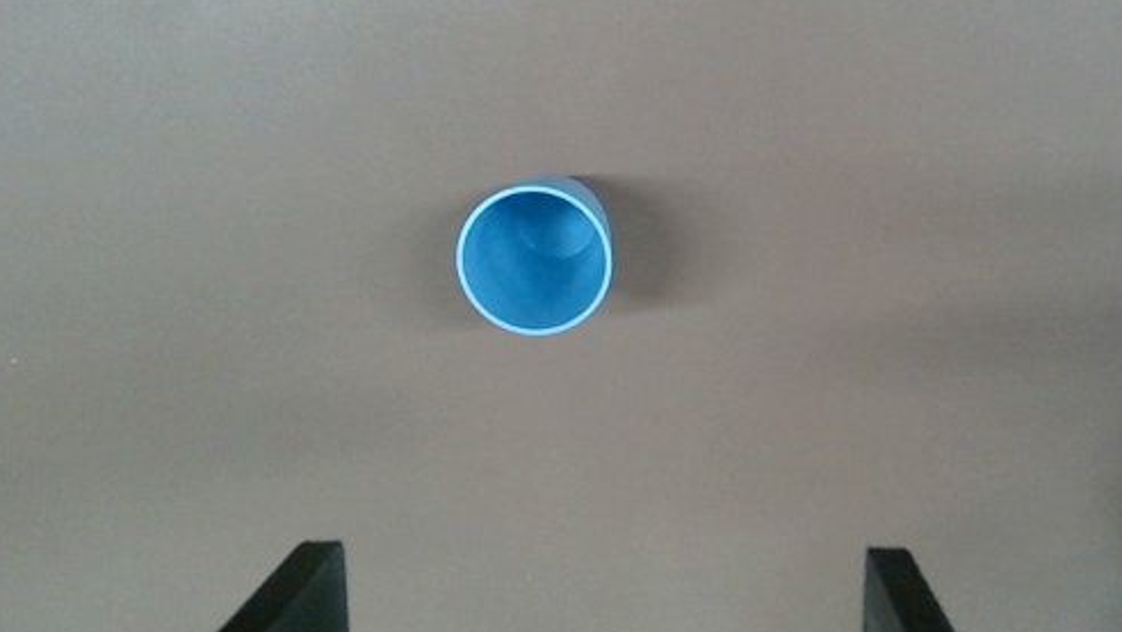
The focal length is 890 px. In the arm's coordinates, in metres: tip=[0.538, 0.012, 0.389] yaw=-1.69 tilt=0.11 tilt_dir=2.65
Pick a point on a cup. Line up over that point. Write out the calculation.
Cup: at (537, 261)
Spot straight below the gripper: (671, 209)
Gap right in the image ≈ -0.080 m
Gap up in the image ≈ -0.027 m
Image right, in the arm's axes = (cos(yaw), sin(yaw)) = (cos(-1.69), sin(-1.69)) = (-0.119, -0.993)
Image up, in the arm's axes = (-sin(yaw), cos(yaw)) = (0.993, -0.119)
Move = gap right · image right + gap up · image up = -0.080 · (-0.119, -0.993) + (-0.027) · (0.993, -0.119) = (-0.017, 0.083) m
Target = tip + move = (0.538, 0.012) + (-0.017, 0.083) = (0.521, 0.095) m
Distance to move = √((-0.017)² + 0.083²) = 0.085 m
Lined up to begin with (within 0.02 m)? 0.085 ≥ 0.02, so no
